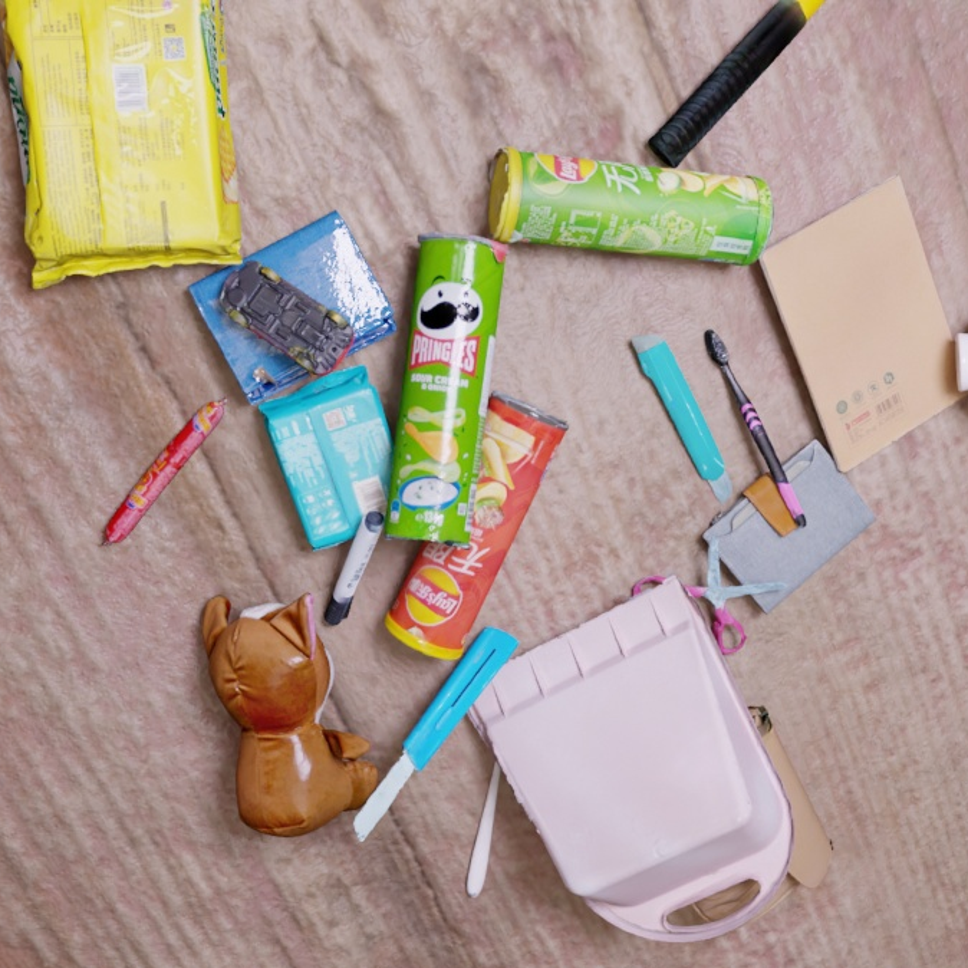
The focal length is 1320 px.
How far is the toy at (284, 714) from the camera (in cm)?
107.0
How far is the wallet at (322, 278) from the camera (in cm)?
101.9
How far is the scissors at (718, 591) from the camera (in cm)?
115.4
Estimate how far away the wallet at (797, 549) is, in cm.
115.2
